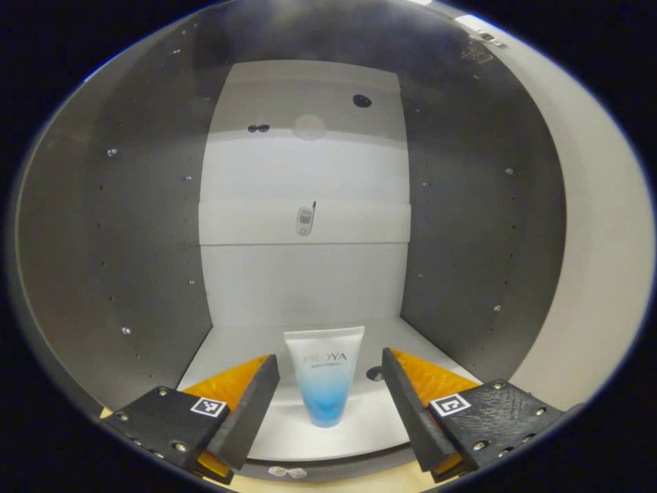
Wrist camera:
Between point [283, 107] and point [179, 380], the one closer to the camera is point [179, 380].
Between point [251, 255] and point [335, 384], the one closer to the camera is point [335, 384].
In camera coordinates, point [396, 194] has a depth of 39.6 cm.
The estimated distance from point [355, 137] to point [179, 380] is 53.8 cm.
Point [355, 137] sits 37.4 cm from the camera.
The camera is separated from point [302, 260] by 38.0 cm.
